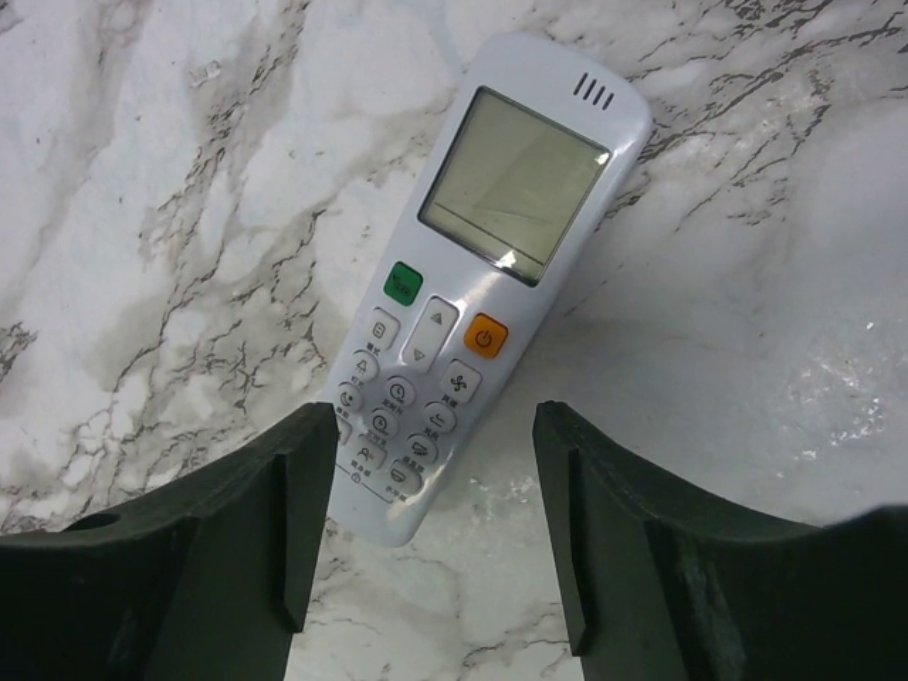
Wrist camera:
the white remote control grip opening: 45 millimetres.
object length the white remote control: 144 millimetres.
